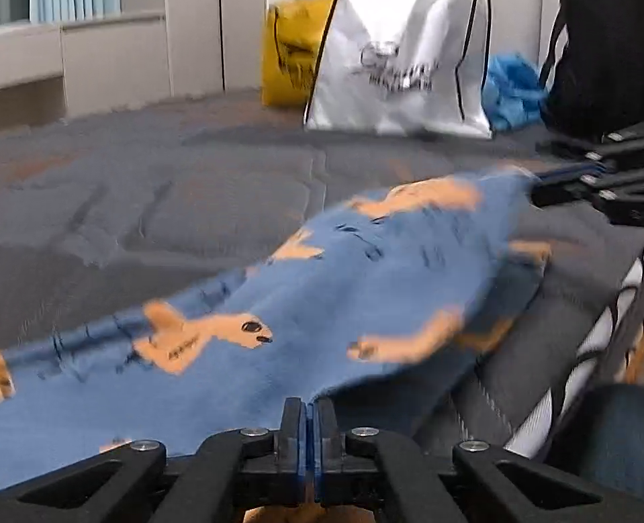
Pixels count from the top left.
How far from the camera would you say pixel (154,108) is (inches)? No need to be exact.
52 in or so.
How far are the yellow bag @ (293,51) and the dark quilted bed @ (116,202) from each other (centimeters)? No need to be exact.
Roughly 62 cm.
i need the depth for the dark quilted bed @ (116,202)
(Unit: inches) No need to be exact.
I'd say 20 in.
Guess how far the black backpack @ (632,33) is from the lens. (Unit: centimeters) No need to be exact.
Roughly 68 cm from the viewpoint.
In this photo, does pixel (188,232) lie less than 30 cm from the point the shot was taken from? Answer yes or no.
no
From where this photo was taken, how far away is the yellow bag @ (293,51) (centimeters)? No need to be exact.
About 98 cm.
